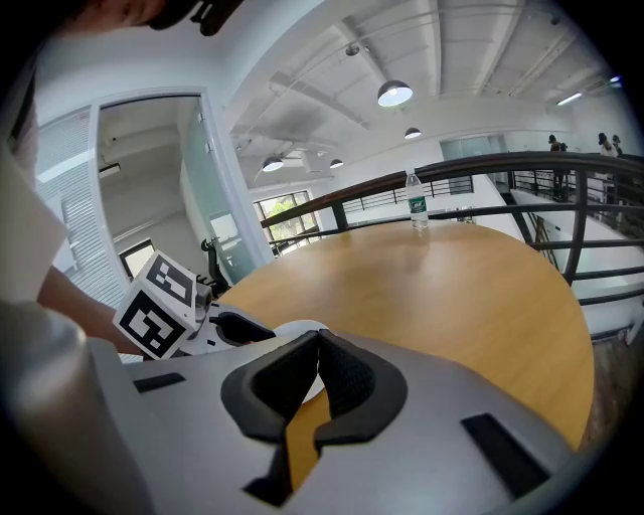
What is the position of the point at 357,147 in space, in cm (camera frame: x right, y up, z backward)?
(149.0, 438.7, -541.7)

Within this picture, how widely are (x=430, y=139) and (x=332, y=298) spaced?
262.64 inches

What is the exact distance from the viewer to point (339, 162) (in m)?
5.426

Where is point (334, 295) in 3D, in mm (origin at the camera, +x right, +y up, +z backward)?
(29, -92, -327)

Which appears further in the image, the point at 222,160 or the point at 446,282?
the point at 222,160

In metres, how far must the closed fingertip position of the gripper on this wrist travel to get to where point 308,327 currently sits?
0.162

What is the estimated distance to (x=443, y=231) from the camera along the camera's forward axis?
42.6 cm

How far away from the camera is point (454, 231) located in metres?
0.394

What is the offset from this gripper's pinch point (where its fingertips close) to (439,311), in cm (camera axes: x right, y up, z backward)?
(18.4, -3.4, -8.0)

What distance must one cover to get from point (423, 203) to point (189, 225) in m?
4.284

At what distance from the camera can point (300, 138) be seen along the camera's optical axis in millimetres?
4353

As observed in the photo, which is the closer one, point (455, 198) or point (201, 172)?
point (201, 172)

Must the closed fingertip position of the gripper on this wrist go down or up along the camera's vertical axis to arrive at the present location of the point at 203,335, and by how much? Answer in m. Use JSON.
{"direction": "down", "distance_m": 0.036}

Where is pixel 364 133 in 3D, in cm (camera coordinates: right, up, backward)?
(171.3, 477.9, -496.2)

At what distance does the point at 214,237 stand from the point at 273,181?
3689mm

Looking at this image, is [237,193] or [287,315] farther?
[237,193]

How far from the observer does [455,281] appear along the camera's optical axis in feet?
0.735

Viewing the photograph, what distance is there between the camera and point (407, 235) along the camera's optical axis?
0.500m

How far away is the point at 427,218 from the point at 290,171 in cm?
564.7

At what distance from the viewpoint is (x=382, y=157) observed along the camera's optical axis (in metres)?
5.166

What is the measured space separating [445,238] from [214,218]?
72.86 inches

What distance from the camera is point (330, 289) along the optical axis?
0.355 meters

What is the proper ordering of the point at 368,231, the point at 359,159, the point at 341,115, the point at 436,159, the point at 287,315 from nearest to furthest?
the point at 287,315 < the point at 368,231 < the point at 341,115 < the point at 436,159 < the point at 359,159

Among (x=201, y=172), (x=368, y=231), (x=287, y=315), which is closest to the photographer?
(x=287, y=315)

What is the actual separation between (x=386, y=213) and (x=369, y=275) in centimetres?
616.7

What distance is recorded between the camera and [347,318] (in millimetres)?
248

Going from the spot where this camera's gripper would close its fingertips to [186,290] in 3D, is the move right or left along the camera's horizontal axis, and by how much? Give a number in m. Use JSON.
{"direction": "left", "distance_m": 0.132}
